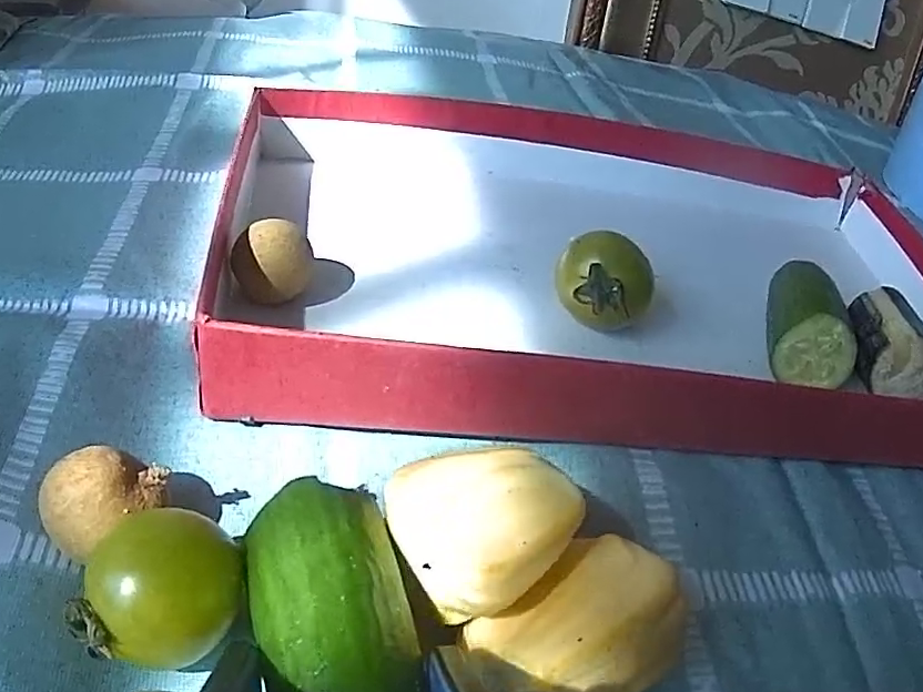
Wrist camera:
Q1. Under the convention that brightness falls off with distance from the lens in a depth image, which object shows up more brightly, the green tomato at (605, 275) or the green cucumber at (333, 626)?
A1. The green cucumber

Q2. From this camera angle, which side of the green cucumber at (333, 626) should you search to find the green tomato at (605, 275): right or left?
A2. Right

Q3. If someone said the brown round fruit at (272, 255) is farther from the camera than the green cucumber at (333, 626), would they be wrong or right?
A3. Right

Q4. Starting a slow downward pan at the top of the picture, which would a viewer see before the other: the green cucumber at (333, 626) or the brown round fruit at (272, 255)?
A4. The brown round fruit

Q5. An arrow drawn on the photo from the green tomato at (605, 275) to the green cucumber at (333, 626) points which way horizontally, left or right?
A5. Left

